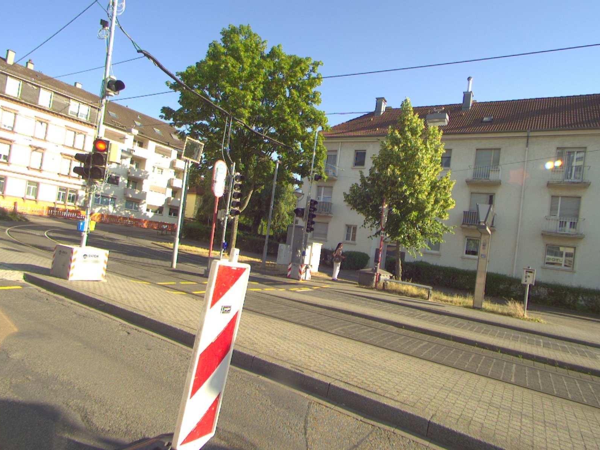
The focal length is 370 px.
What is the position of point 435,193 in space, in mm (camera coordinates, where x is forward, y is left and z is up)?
(15412, -5727, 1260)

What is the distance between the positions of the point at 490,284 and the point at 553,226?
20.5 ft

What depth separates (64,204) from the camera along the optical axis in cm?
4517

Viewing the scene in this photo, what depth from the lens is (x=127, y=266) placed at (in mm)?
12230

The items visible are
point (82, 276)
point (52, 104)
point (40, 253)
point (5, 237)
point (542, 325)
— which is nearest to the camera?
point (82, 276)

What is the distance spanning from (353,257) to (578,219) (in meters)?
13.6

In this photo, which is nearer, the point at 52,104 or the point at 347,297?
the point at 347,297

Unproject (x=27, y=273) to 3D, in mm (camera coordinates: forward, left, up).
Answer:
(7477, 5337, -925)

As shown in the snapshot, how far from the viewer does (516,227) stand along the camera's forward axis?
2288 cm

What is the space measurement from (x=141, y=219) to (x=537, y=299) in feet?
161

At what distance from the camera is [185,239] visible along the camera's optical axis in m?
33.0

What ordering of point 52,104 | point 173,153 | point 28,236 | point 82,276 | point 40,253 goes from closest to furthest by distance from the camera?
point 82,276 → point 40,253 → point 28,236 → point 52,104 → point 173,153

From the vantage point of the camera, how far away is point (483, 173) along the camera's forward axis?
2439 centimetres

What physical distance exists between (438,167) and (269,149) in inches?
362

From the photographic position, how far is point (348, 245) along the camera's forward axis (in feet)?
94.9

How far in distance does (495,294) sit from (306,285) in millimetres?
11763

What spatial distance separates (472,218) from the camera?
23704 mm

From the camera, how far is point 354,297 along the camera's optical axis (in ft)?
41.2

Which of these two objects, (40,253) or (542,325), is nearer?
(542,325)

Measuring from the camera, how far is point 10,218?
82.9 feet

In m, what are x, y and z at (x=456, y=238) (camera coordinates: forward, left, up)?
(24.70, -10.65, -0.90)

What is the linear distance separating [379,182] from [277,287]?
5.49m

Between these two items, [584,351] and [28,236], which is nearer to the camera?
[584,351]
